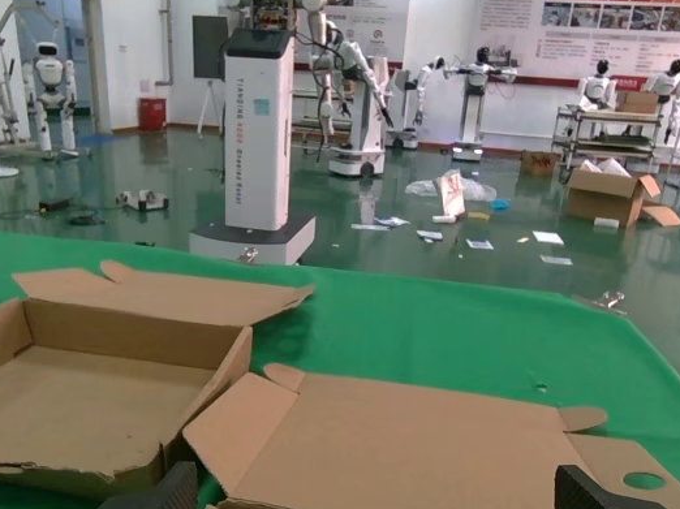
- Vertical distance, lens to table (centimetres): 28.1
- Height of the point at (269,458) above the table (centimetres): 4.0
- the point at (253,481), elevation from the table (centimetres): 4.8
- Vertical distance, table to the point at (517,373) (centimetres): 0.0
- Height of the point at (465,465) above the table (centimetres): 3.1
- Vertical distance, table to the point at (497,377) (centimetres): 0.0
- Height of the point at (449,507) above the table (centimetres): 4.4
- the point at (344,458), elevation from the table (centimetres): 3.6
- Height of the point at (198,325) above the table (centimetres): 4.7
